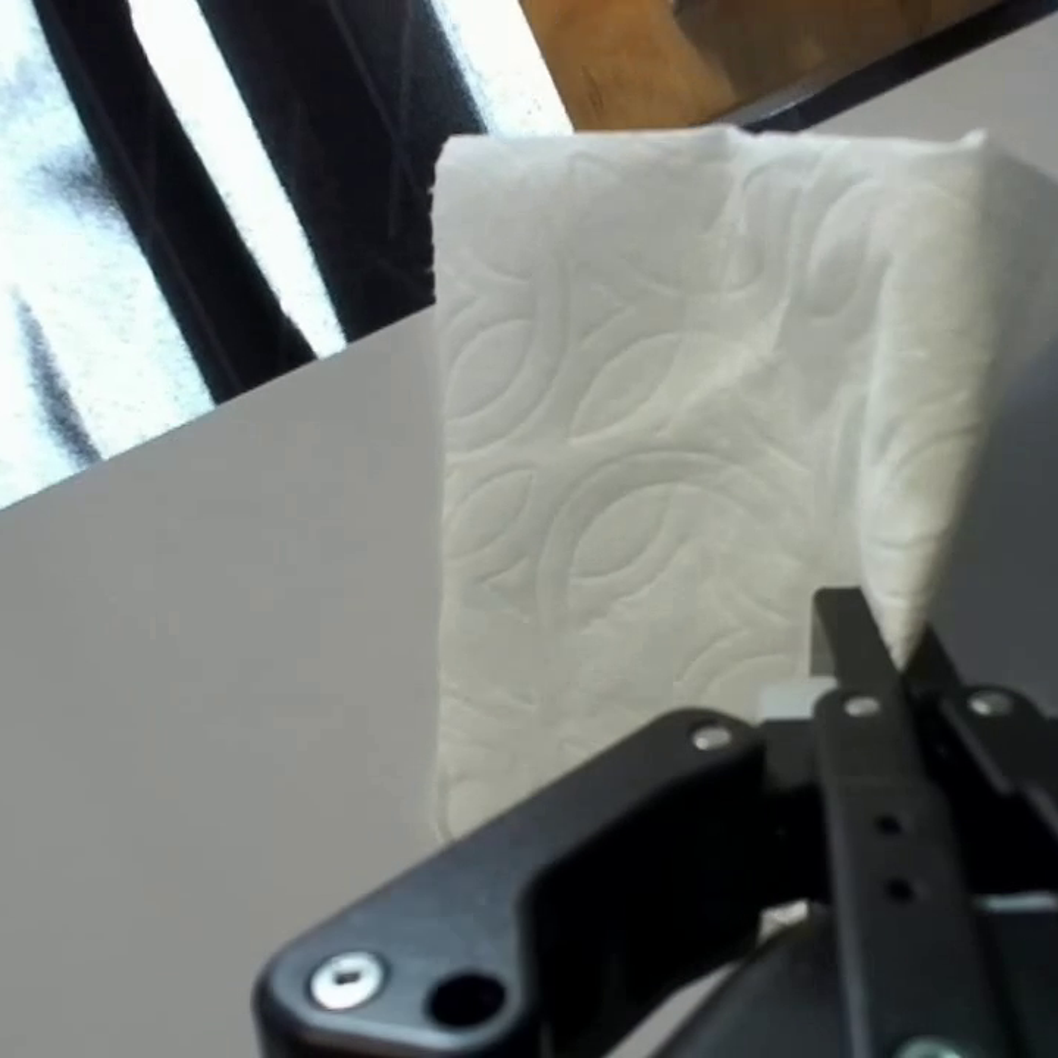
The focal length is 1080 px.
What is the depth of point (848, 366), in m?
0.156
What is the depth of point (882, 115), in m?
0.189
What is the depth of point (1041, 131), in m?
0.187
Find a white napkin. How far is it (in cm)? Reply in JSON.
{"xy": [741, 306], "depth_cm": 16.4}
